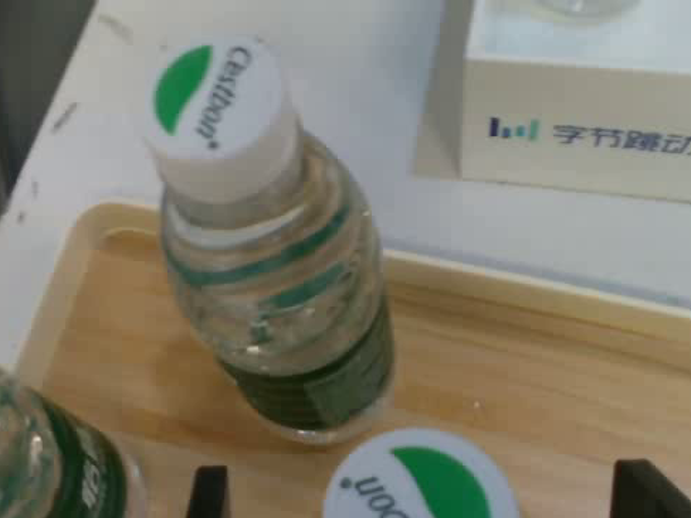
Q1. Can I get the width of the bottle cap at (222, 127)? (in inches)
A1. 1.2 inches

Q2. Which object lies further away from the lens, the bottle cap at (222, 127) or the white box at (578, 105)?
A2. the white box

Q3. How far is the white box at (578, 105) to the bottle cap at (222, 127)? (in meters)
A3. 0.184 meters

